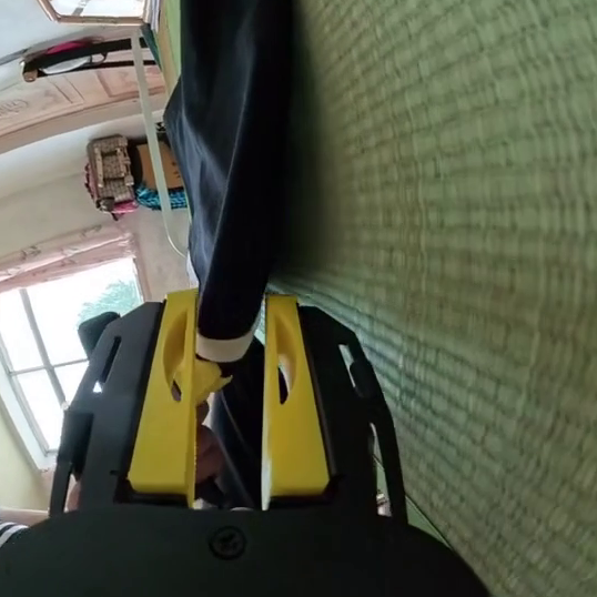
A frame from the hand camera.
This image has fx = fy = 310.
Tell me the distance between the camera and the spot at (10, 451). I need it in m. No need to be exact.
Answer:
The depth is 2.0 meters.
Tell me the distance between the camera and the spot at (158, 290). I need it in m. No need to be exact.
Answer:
It's roughly 2.4 meters from the lens.
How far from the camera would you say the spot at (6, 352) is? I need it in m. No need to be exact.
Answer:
Roughly 2.2 meters from the viewpoint.
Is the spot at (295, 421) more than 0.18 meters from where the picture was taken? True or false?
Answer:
False
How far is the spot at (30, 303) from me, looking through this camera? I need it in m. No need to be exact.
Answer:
That's 2.2 meters.
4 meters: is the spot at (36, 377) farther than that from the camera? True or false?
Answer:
False
